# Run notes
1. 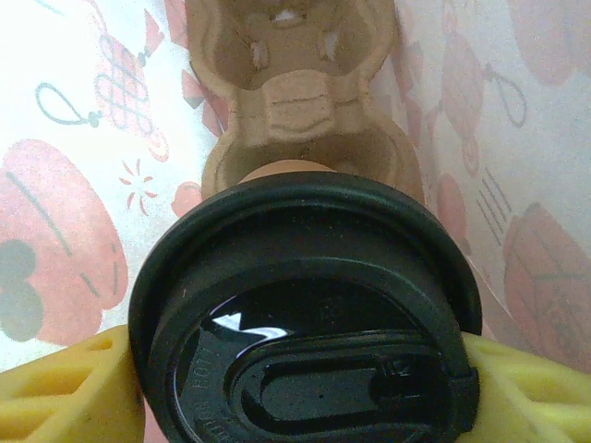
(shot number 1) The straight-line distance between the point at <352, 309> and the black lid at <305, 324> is 1.0 centimeters.
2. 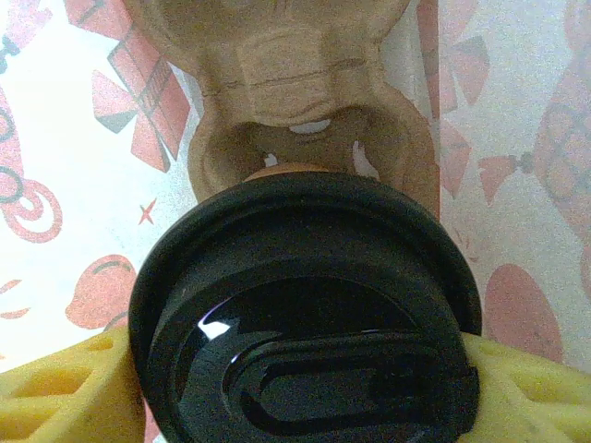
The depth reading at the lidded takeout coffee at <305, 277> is 7.0 centimeters.
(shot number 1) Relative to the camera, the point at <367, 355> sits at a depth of 7.2 centimeters.
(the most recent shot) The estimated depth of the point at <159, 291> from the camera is 8.5 centimeters.
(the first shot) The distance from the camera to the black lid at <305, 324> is 7.1 centimeters.
